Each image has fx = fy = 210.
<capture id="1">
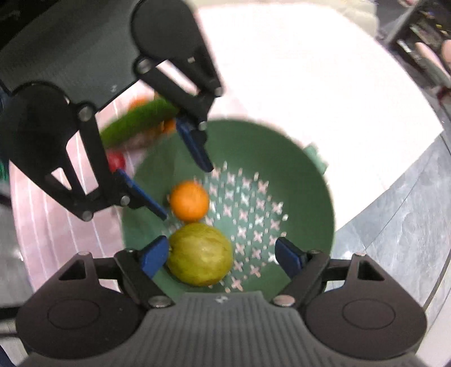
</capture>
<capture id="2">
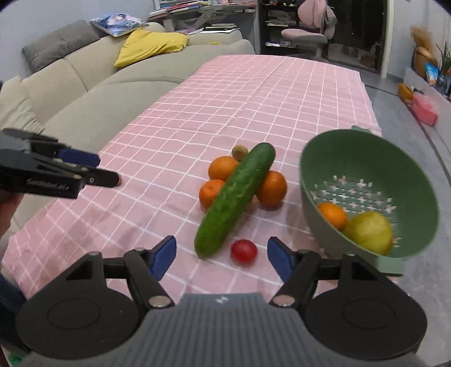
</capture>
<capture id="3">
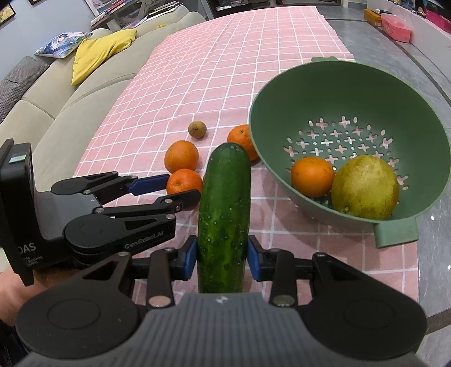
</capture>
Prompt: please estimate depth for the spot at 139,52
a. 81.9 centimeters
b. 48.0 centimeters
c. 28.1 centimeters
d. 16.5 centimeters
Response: a

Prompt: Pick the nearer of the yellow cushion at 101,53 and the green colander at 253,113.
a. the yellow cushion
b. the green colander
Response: b

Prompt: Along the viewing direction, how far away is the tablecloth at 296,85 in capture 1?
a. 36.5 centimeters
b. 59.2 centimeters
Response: a

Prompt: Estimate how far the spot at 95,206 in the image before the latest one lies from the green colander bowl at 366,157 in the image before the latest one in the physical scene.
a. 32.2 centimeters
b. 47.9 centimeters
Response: b

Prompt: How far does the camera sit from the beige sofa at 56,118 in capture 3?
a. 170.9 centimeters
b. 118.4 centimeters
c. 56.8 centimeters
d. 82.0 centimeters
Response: d

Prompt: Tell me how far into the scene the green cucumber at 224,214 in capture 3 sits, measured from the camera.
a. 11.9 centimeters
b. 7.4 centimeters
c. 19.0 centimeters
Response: a

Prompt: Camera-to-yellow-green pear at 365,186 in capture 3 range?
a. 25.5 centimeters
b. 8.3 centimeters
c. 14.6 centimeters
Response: c

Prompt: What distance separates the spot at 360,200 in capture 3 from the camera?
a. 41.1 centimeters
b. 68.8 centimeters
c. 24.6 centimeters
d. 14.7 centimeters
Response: d

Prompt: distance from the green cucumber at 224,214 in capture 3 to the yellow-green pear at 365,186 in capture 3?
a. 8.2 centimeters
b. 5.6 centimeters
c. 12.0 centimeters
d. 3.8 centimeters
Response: c

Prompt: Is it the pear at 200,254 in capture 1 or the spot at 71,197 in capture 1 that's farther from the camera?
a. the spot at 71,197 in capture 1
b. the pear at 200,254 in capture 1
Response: b

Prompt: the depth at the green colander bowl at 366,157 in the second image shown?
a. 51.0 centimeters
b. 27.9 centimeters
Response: b

